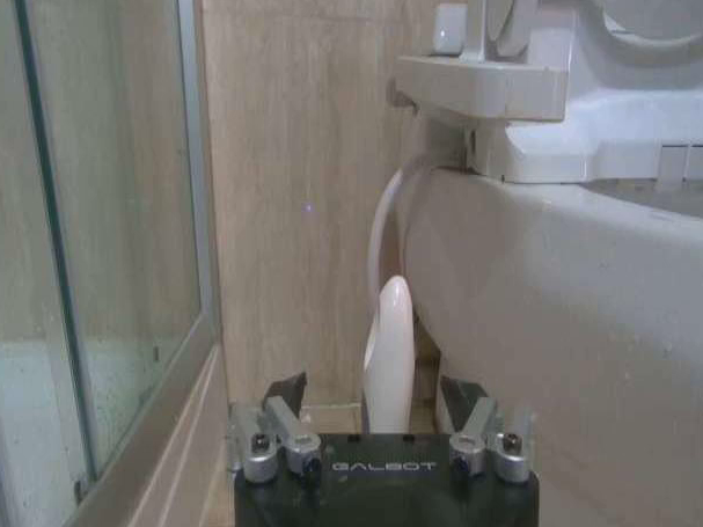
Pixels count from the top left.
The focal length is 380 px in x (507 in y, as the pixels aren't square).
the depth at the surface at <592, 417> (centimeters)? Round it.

Its depth is about 27 cm.

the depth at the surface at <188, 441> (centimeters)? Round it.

Its depth is about 59 cm.

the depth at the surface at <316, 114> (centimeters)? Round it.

Its depth is about 67 cm.

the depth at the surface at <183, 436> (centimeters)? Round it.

Its depth is about 58 cm.

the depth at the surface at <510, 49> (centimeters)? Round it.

Its depth is about 40 cm.

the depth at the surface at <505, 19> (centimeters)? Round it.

Its depth is about 39 cm.

